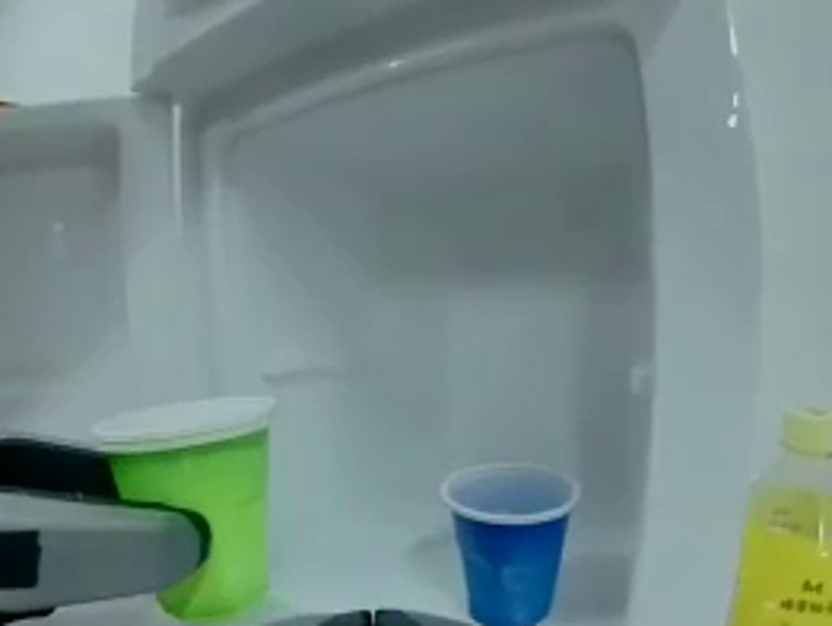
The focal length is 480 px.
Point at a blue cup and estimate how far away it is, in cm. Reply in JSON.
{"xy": [522, 573], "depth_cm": 24.3}
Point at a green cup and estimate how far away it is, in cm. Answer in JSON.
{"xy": [204, 459], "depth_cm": 16.7}
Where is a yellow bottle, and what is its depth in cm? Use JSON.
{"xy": [811, 567], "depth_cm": 18.0}
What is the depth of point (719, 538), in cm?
16.7
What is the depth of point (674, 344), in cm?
16.9
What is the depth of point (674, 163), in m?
0.157
